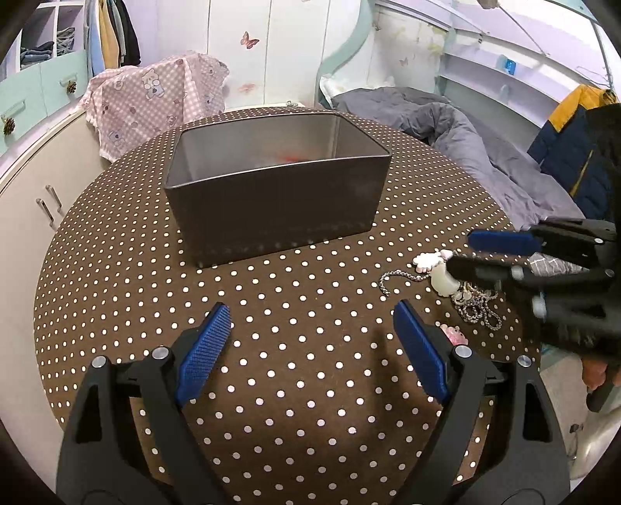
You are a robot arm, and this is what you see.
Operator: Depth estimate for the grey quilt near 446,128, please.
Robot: 88.2 cm.
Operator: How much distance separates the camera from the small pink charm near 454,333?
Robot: 12.2 cm.
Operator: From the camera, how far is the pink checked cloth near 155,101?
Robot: 66.7 cm.
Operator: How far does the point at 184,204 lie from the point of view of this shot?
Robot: 11.5 cm.
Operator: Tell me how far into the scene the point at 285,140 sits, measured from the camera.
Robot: 20.3 cm.
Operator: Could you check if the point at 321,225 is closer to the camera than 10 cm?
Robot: Nope.
